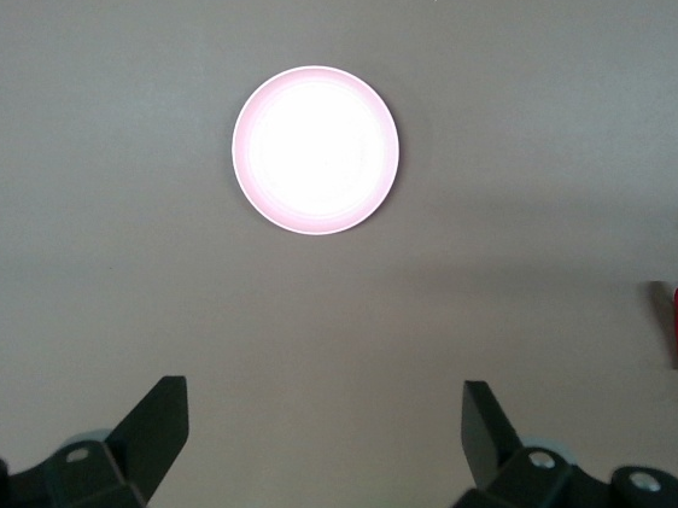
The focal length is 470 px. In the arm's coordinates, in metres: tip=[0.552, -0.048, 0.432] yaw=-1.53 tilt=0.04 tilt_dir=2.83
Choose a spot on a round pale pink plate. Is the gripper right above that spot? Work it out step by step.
Round pale pink plate: at (315, 135)
Where the gripper would land: (352, 235)
Gap right in the picture: about -0.042 m
Gap up in the picture: about 0.126 m
Picture right, in the arm's axes = (cos(yaw), sin(yaw)) = (cos(-1.53), sin(-1.53)) = (0.041, -0.999)
Picture up, in the arm's axes = (-sin(yaw), cos(yaw)) = (0.999, 0.041)
Move = gap right * picture right + gap up * picture up = -0.042 * (0.041, -0.999) + 0.126 * (0.999, 0.041) = (0.124, 0.047) m
Goal = tip + move = (0.552, -0.048) + (0.124, 0.047) = (0.676, -0.001) m
Distance to move = sqrt(0.124^2 + 0.047^2) = 0.133 m
Lined up (within 0.02 m)? 0.133 >= 0.02, so no
